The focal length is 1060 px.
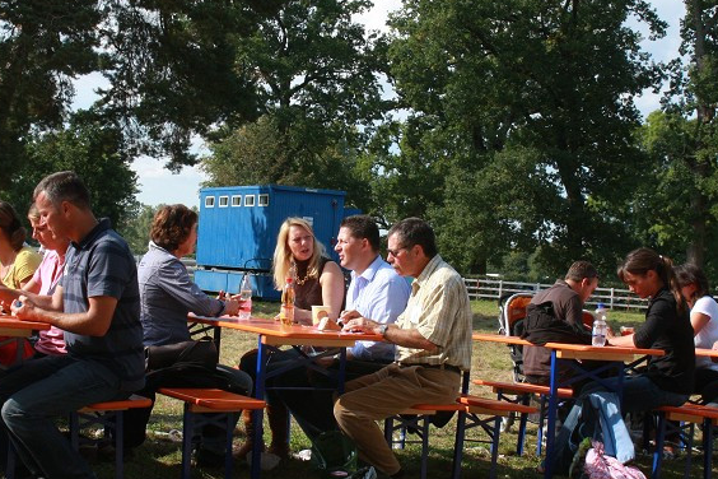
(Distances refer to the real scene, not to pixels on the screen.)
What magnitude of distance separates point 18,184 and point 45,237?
35.4 m

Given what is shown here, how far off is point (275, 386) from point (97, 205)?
36.3 metres

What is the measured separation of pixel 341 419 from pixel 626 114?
2889cm

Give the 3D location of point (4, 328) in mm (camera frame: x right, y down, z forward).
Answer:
(-1626, 406, 4842)

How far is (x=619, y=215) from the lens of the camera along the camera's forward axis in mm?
32121

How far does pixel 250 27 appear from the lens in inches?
902

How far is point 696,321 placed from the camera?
7803 mm

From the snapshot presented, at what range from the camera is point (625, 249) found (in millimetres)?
31898

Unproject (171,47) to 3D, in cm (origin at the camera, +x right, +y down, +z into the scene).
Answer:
(-404, -412, 2291)

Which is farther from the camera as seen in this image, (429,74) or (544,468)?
(429,74)

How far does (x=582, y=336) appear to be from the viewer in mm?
6797

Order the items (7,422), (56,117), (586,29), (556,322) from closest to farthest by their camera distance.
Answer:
(7,422) → (556,322) → (56,117) → (586,29)

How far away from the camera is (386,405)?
18.4ft

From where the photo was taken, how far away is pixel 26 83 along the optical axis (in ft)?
69.0

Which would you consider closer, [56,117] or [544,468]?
[544,468]

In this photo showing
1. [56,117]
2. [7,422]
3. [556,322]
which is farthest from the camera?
[56,117]

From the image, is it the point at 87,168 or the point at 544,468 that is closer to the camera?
the point at 544,468

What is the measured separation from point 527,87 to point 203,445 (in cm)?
2800

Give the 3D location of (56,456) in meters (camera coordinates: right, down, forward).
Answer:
(-1.37, 0.98, 4.76)

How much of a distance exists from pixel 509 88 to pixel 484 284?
8.65m

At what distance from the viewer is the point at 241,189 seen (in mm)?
25791

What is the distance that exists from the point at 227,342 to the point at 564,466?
27.6 ft

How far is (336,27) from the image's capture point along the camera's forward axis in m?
40.8
